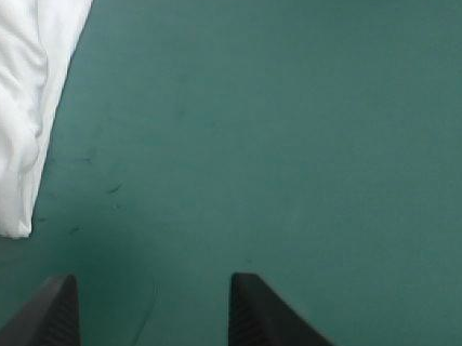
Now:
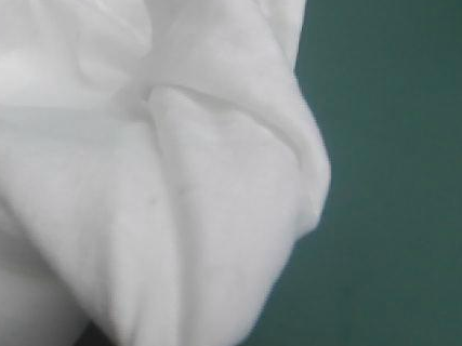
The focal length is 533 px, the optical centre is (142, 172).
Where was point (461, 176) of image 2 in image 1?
out of view
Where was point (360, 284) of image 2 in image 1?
[199, 65]
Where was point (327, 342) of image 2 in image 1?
[173, 112]
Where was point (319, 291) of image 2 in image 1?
[166, 72]
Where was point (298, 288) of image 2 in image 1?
[148, 70]
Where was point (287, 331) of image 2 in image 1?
[140, 105]
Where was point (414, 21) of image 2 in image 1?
out of view
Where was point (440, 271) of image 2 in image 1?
[262, 52]
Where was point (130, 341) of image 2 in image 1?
moved
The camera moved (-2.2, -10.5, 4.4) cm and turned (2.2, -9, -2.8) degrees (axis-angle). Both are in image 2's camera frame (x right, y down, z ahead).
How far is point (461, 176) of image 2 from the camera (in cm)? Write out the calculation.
In image 1: out of view, so can't triangulate
Depth ≈ 27.1 cm
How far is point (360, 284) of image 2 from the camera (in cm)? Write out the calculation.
In image 1: (199, 65)
Lens distortion: small
Corrected for the turn = (199, 65) rotated by (-2.2, 9, 2.8) degrees = (290, 88)
Shift in y = 88 - 284 = -196 px
Pixels from centre = 88 - 172 = -84 px
Depth = (focal length × move down - pixels from centre × move ahead) / shift = (533 × (-10.5) - (-84) × 4.4) / (-196) = (-5596.5 - (-369.6)) / (-196) = -5226.9 / (-196) = 26.7 cm
